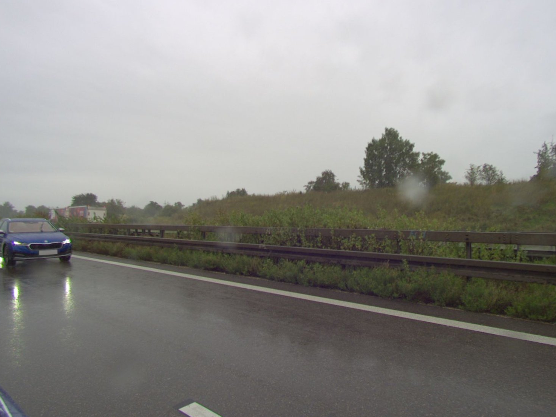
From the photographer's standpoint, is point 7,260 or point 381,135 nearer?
point 7,260

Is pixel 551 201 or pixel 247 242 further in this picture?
pixel 551 201

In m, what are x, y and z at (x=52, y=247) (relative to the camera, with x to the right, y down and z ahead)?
(-7.43, 1.26, 12.85)

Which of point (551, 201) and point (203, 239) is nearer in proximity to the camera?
point (203, 239)

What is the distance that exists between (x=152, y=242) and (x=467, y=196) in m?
30.0

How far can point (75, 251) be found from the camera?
17893mm

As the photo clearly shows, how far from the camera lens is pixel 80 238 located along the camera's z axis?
1819 centimetres

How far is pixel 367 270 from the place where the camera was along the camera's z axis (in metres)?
8.04

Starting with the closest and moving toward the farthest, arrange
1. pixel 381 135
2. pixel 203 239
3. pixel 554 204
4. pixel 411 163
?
pixel 203 239, pixel 554 204, pixel 411 163, pixel 381 135

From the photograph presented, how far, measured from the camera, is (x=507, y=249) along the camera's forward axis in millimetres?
7677

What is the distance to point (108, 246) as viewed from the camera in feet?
50.6

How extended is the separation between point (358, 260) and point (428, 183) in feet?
118

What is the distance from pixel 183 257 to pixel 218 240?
117 centimetres

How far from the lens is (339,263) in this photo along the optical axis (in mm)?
7956

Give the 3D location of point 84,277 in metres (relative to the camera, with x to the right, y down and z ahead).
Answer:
(-4.87, 1.69, 9.79)

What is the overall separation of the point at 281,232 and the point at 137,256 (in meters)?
6.97

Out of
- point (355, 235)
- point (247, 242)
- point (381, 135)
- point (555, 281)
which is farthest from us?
point (381, 135)

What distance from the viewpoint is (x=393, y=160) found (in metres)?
54.6

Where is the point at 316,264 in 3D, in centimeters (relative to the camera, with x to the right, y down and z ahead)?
(88, 123, 843)

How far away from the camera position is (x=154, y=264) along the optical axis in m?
12.2

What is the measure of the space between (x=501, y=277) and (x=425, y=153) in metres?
60.5

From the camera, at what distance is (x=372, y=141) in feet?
192

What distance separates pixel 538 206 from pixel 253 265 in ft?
92.3
